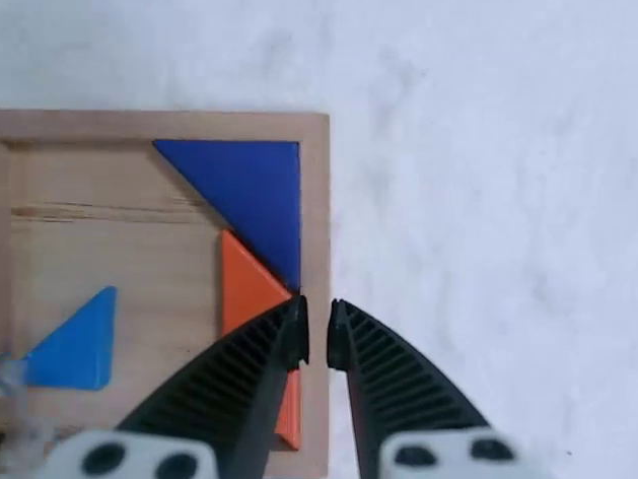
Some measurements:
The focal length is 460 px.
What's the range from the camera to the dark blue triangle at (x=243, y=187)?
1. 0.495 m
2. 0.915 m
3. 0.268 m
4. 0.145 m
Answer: 4
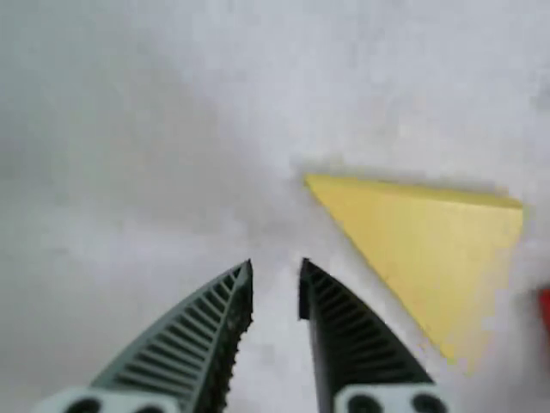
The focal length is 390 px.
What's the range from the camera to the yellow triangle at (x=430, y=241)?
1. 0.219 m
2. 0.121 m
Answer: 2
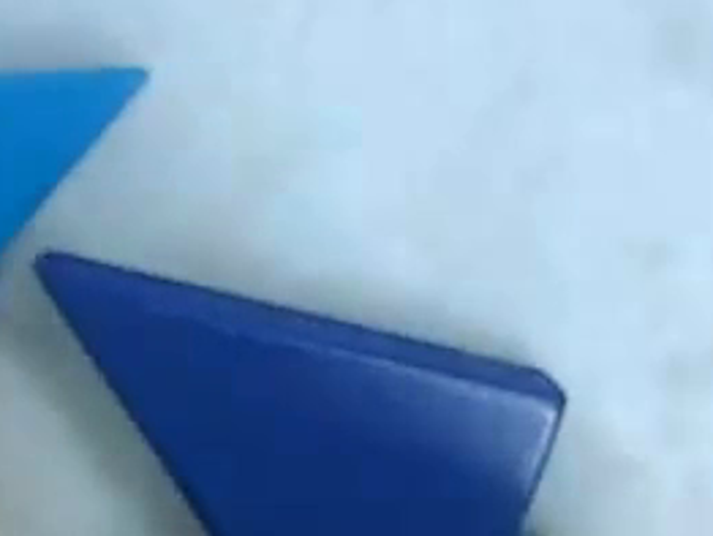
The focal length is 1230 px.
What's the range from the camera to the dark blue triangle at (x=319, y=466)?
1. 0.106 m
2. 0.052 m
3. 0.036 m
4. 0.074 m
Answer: 1
